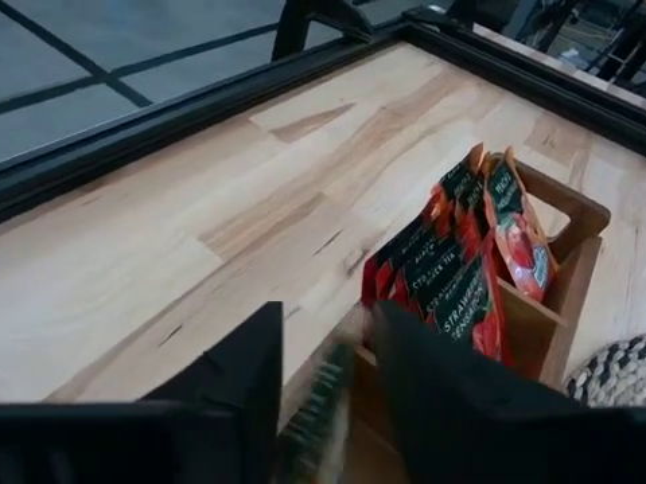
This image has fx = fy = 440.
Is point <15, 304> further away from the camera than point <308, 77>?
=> No
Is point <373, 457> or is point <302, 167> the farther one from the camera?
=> point <302, 167>
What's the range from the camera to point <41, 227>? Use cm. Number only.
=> 20.7
